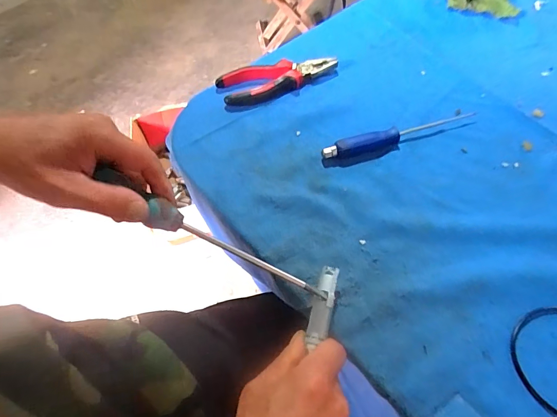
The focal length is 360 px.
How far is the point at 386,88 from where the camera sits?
1.580 feet

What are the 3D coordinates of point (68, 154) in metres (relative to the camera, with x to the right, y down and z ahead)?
(-0.152, -0.039, 0.256)

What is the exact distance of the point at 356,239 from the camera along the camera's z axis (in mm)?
371

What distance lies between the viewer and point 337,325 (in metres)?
0.326

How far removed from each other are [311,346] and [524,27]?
553mm

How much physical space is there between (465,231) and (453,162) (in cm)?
8.9

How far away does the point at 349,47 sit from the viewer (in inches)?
20.65

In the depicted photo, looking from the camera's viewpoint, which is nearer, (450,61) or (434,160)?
(434,160)

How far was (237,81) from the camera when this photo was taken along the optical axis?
0.493 m

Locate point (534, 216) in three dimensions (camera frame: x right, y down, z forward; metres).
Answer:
(0.259, 0.009, 0.380)

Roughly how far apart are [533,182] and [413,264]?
0.173m

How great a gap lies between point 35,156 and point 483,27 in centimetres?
60.0

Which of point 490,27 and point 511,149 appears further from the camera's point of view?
point 490,27

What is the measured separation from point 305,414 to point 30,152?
266 millimetres

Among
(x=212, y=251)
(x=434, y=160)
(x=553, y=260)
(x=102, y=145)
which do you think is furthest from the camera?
(x=212, y=251)

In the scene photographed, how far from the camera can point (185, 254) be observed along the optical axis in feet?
3.521

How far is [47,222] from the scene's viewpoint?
3.629ft

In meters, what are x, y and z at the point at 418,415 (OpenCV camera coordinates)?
(0.110, 0.163, 0.291)

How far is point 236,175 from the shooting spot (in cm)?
41.8

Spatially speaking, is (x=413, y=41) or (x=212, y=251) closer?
(x=413, y=41)

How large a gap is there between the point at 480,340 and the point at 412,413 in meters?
0.087

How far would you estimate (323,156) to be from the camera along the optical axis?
421 mm

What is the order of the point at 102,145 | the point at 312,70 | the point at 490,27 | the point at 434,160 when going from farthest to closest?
the point at 490,27 → the point at 312,70 → the point at 434,160 → the point at 102,145
